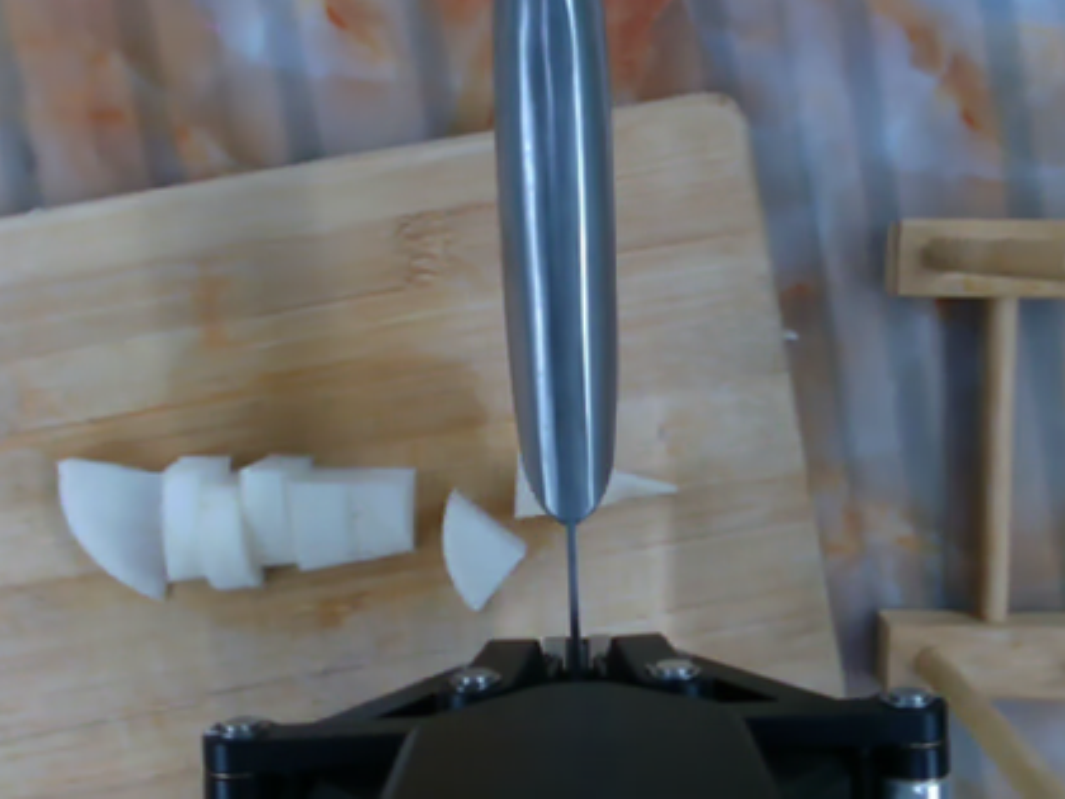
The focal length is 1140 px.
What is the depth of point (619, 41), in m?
0.33
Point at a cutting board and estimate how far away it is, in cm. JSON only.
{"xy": [252, 315], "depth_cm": 31.5}
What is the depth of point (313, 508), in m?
0.29
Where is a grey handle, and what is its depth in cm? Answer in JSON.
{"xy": [556, 176], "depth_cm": 16.3}
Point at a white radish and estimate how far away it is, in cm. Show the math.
Pixel: (483, 549)
Opposite edges: (449, 575), (490, 521)
Span in pixels = sqrt((490 - 449)^2 + (575 - 521)^2) = 68 px
Physical span: about 1.8 cm
Distance from the camera = focal length * physical span / span in pixels = 1140 * 1.8 / 68 = 30.2 cm
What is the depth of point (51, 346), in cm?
31.6
